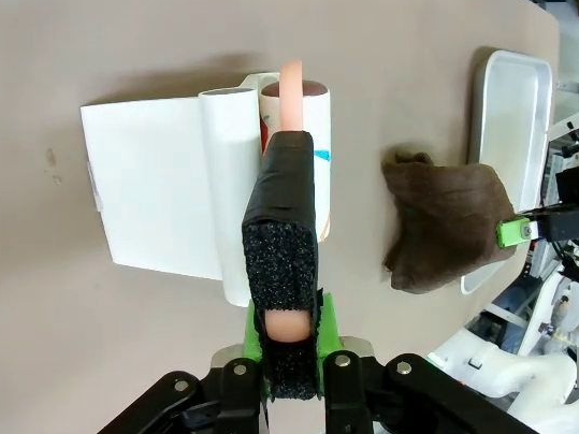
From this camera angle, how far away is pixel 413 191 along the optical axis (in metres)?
0.37

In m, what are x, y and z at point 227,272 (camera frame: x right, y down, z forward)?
(-0.031, 0.028, 0.193)

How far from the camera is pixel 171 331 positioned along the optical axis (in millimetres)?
282

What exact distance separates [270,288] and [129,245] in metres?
0.15

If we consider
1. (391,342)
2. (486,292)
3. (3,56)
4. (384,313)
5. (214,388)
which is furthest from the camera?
(486,292)

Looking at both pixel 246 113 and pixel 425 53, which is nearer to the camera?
pixel 246 113

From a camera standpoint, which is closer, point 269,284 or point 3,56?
point 269,284

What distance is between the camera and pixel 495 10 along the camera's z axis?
0.43m

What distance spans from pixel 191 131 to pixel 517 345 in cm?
243.1

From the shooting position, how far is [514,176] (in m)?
0.61

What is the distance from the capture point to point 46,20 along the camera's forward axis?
0.17 metres

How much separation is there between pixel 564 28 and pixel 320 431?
12.465 ft

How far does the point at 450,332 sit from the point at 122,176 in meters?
0.63

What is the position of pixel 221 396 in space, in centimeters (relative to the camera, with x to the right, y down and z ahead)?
(-1.8, 4.7, 9.3)

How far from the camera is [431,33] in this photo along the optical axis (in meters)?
0.36

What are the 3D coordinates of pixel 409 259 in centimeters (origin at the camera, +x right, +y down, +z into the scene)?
(13.2, 4.6, 41.1)

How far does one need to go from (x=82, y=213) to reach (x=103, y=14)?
0.12 meters

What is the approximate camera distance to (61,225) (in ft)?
0.69

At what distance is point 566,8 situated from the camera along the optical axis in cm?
249.8

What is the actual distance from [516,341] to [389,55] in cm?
231.2

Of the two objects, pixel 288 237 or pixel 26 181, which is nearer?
pixel 288 237

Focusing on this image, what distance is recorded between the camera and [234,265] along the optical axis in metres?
0.19

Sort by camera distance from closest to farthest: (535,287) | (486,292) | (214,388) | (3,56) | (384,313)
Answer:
1. (214,388)
2. (3,56)
3. (384,313)
4. (486,292)
5. (535,287)
